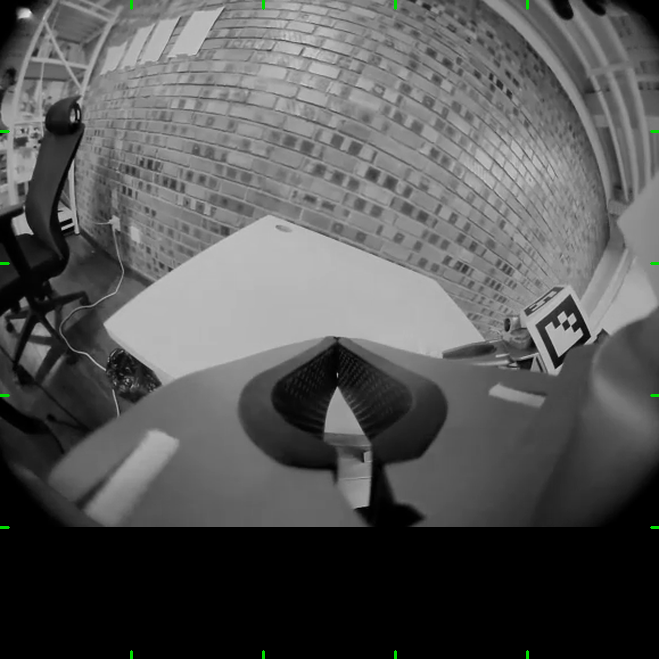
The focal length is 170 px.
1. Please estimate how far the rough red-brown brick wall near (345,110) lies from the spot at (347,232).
About 457 mm
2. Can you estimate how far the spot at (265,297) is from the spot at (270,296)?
About 9 mm
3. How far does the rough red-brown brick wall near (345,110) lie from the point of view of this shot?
About 469 mm
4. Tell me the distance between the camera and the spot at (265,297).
About 277 mm
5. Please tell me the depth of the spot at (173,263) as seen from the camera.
About 751 mm
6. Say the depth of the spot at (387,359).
About 80 mm
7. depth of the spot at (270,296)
About 284 mm
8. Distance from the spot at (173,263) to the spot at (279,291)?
About 885 mm
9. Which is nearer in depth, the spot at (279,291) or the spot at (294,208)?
The spot at (279,291)
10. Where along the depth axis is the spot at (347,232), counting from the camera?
About 671 mm
